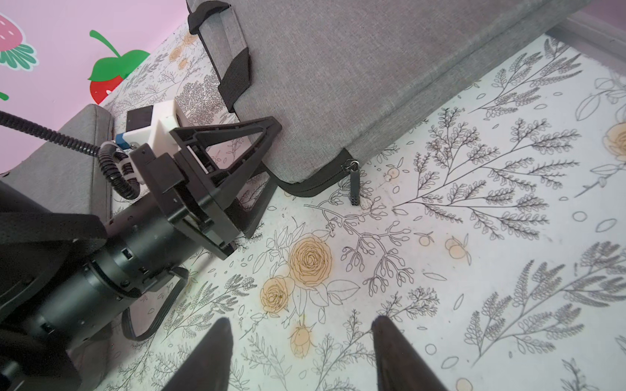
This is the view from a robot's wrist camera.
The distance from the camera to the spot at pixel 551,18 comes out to 18 cm.
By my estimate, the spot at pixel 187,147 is 19 cm from the camera.
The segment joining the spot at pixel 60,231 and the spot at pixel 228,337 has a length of 13 cm.
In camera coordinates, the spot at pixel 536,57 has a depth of 20 cm.
